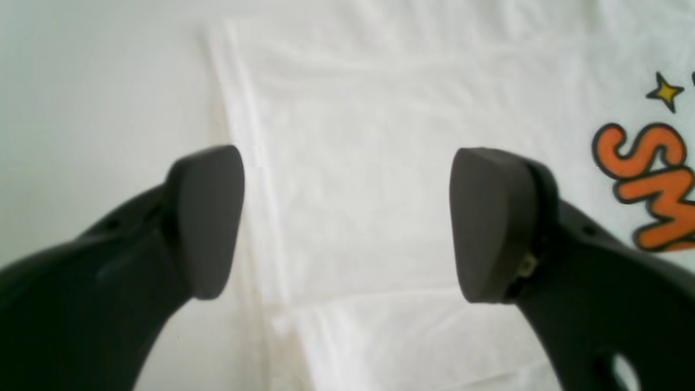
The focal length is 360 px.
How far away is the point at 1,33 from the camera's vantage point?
243mm

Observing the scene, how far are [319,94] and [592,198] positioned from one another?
188 millimetres

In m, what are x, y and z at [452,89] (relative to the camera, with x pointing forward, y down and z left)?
(0.235, -0.070, -0.069)

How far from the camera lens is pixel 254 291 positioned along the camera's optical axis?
0.220 m

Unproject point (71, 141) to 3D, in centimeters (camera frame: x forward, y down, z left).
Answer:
(23.5, -3.5, 18.0)

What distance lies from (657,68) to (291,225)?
0.858 feet

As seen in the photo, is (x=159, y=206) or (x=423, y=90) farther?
(x=423, y=90)

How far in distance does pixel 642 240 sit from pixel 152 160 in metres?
0.313

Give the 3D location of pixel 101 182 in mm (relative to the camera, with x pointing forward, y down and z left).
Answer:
(231, -9, 158)

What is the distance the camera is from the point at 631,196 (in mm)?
222

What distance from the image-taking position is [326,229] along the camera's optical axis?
0.736 feet

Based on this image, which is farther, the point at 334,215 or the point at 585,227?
the point at 334,215

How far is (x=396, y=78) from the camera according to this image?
0.236 m

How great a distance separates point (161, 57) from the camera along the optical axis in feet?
0.787

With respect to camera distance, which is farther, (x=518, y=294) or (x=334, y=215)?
(x=334, y=215)

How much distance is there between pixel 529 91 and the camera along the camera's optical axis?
234 millimetres

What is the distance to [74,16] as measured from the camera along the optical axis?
0.801 ft

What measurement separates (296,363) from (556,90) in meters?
0.240

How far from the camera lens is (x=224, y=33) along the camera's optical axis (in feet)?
0.794

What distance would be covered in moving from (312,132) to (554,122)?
15.8cm

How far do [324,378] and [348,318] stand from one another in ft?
0.123
